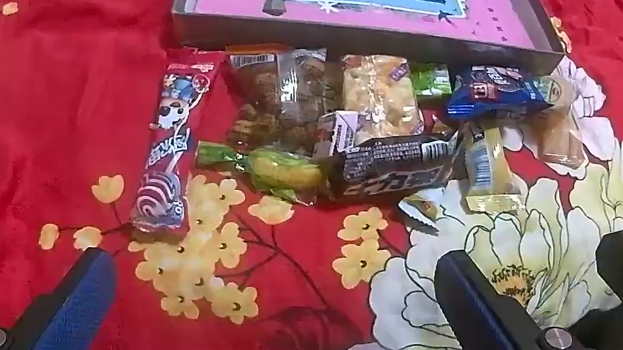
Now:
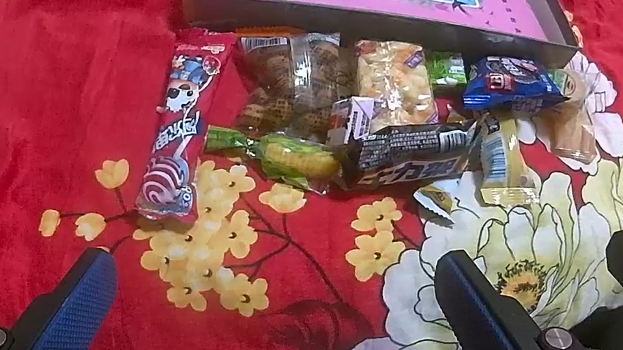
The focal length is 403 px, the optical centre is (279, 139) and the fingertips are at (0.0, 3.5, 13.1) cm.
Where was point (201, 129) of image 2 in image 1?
[191, 145]
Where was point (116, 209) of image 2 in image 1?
[112, 223]
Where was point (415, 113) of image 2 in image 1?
[400, 125]
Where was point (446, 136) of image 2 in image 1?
[428, 146]
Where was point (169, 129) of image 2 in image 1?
[161, 145]
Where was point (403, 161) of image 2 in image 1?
[387, 172]
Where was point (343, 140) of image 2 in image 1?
[328, 153]
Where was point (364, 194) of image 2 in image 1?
[351, 204]
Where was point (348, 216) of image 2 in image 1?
[335, 226]
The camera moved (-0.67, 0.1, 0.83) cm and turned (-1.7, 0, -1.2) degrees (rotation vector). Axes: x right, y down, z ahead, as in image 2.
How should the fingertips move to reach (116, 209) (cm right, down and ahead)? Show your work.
In image 1: (112, 223)
Lens distortion: too large to triangulate
Depth by eye ≈ 19.8 cm
Right of the camera ≈ -8.6 cm
Down from the camera ≈ 3.7 cm
From the fingertips = (right, down, depth) − fingertips = (-8.6, 3.7, 19.8) − (0.0, 3.5, 13.1) = (-8.6, 0.2, 6.7) cm
Between the fingers? no
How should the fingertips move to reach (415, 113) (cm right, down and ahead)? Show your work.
In image 1: (400, 125)
Lens distortion: too large to triangulate
Depth by eye ≈ 22.1 cm
Right of the camera ≈ 7.8 cm
Down from the camera ≈ -1.5 cm
From the fingertips = (right, down, depth) − fingertips = (7.8, -1.5, 22.1) − (0.0, 3.5, 13.1) = (7.8, -5.0, 9.0) cm
Between the fingers? no
